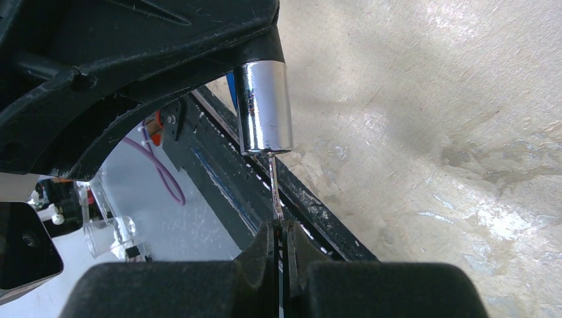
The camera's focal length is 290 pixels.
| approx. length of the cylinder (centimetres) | 4.1 |
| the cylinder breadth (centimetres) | 2.3 |
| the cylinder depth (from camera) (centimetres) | 12.4 |
